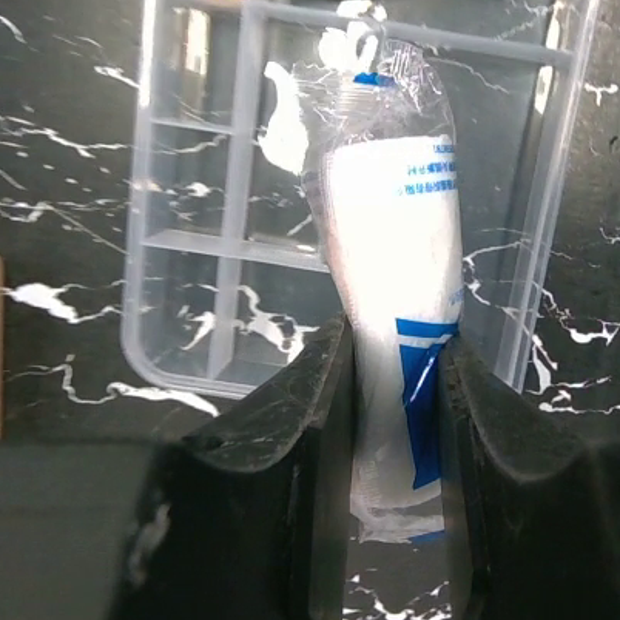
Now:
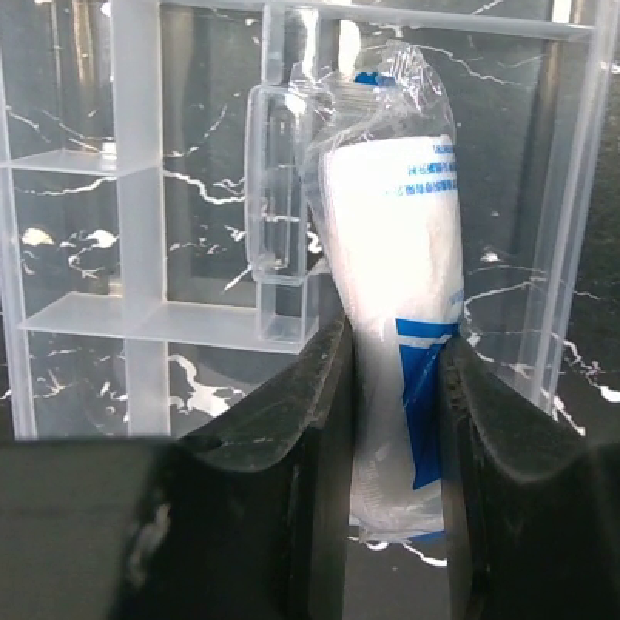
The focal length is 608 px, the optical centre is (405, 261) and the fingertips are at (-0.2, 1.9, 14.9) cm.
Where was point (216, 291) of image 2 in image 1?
[282, 235]
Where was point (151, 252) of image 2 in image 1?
[237, 200]
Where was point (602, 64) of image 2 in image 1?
[578, 82]
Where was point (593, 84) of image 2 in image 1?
[571, 96]
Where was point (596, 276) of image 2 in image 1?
[569, 241]
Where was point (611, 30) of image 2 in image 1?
[585, 58]
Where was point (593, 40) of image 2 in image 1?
[572, 64]
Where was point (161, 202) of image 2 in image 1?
[248, 164]
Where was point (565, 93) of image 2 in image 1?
[551, 102]
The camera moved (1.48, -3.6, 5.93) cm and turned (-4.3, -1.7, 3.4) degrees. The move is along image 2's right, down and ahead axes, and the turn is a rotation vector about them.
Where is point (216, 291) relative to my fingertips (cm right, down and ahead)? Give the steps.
In image 1: (282, 235)
Lens distortion: small
Without the rotation = (282, 235) rotated by (4.3, 1.7, -3.4) degrees = (297, 196)
Disparity in y = 196 - 291 = -95 px
Pixels from centre = 196 - 261 = -65 px
Depth = (focal length * move down - pixels from centre * move ahead) / disparity = (608 * (-3.6) - (-65) * 5.93) / (-95) = (-2188.8 - (-385.45)) / (-95) = -1803.35 / (-95) = 19.0 cm
Right of the camera = (x - centre x) * depth / focal length = (216 - 405) * 19.0 / 608 = -5.9 cm
Down from the camera = (y - centre y) * depth / focal length = (291 - 261) * 19.0 / 608 = 0.9 cm
Offset = (right, down, depth) - fingertips = (-5.9, 0.9, 19.0) - (-0.2, 1.9, 14.9) = (-5.7, -1.0, 4.1) cm
Between the fingers? no
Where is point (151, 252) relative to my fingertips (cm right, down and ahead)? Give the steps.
In image 1: (237, 200)
Lens distortion: small
Without the rotation = (237, 200) rotated by (4.3, 1.7, -3.4) degrees = (250, 164)
Disparity in x = 250 - 151 = 99 px
Pixels from centre = 250 - 405 = -155 px
Depth = (focal length * move right - pixels from centre * move ahead) / disparity = (608 * 1.48 - (-155) * 5.93) / 99 = (899.84 - (-919.15)) / 99 = 1818.99 / 99 = 18.4 cm
Right of the camera = (x - centre x) * depth / focal length = (151 - 405) * 18.4 / 608 = -7.7 cm
Down from the camera = (y - centre y) * depth / focal length = (252 - 261) * 18.4 / 608 = -0.3 cm
Offset = (right, down, depth) - fingertips = (-7.7, -0.3, 18.4) - (-0.2, 1.9, 14.9) = (-7.5, -2.2, 3.5) cm
Between the fingers? no
